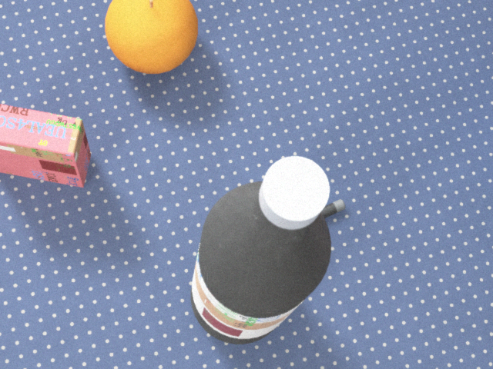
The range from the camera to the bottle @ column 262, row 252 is 44.0 centimeters.
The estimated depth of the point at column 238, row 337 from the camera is 61.1 centimeters.
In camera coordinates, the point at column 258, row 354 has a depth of 65.7 centimeters.
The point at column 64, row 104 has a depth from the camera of 70.0 centimeters.
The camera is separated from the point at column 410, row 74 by 73.8 centimeters.
